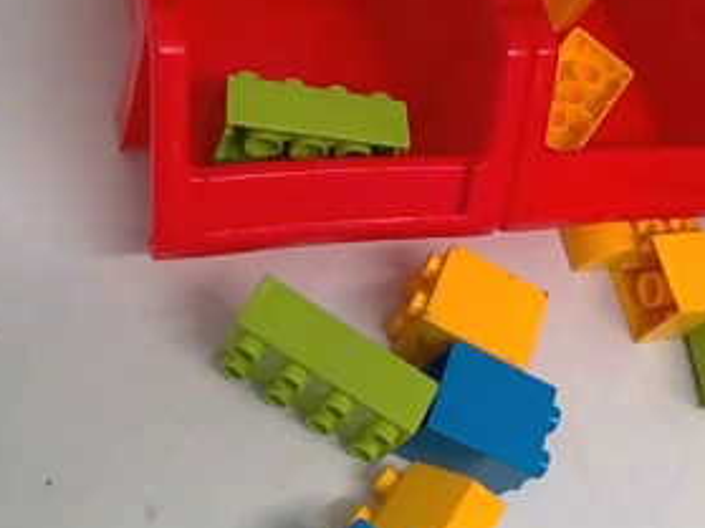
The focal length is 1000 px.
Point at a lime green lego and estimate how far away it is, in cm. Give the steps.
Pixel: (357, 392)
Edges: (239, 319), (415, 429)
Size in the image = sqrt((415 - 239)^2 + (429 - 319)^2) = 208 px
Actual size ≈ 6.2 cm
Depth = focal length * actual size / size in the image = 1000 * 6.2 / 208 = 29.8 cm
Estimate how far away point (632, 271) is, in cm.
38.7
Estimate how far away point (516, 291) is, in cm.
33.3
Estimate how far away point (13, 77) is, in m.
0.33
